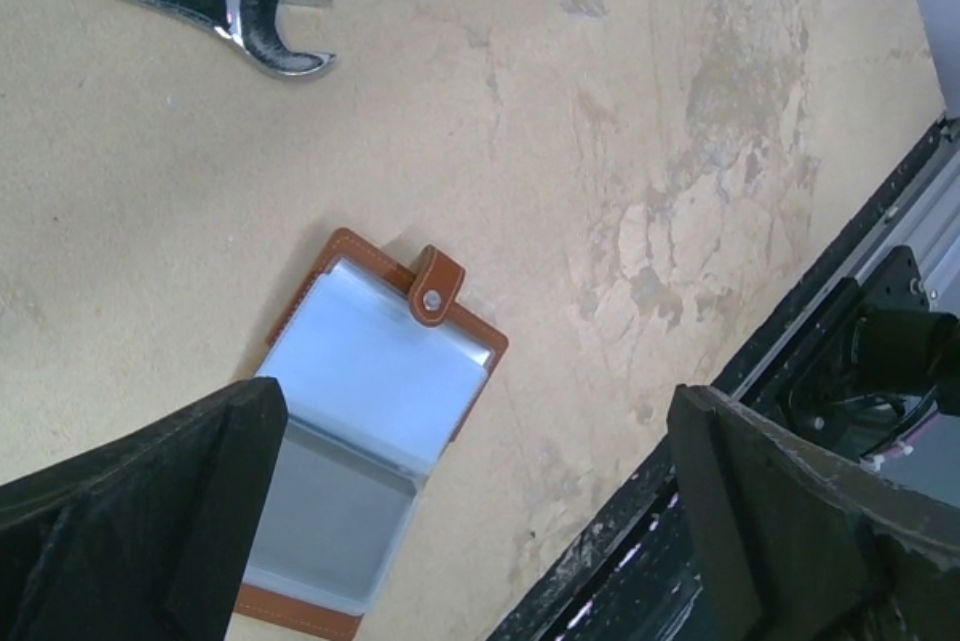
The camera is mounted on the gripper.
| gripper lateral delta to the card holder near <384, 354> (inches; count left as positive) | 2 |
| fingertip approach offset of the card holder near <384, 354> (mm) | 98 |
